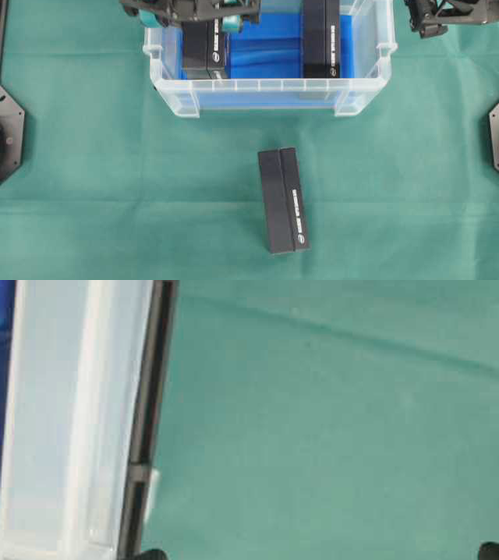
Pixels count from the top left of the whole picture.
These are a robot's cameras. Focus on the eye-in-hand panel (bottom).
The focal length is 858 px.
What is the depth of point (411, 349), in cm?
34.4
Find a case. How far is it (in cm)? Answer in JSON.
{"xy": [67, 437], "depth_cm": 18.9}
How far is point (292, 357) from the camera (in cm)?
34.6
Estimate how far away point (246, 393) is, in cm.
35.1
